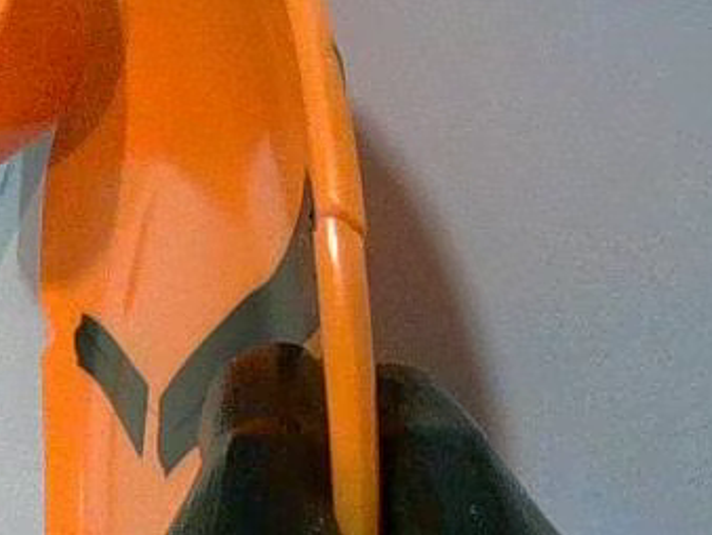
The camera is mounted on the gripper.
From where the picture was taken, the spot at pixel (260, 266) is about 13.3 centimeters away.
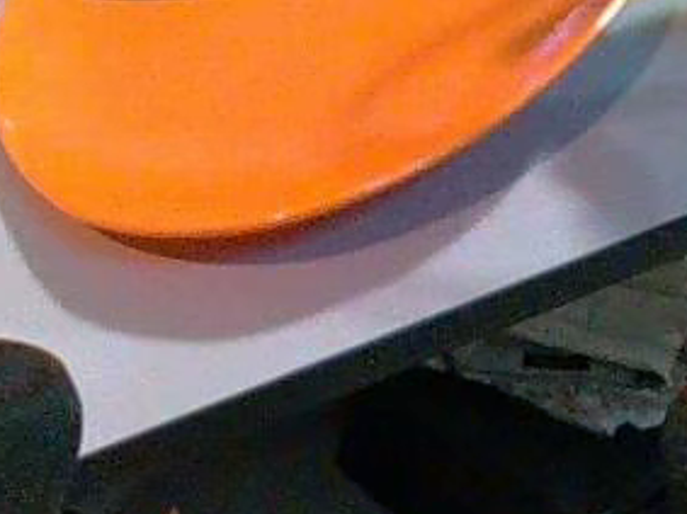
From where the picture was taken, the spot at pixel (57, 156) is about 29.9 centimeters away.
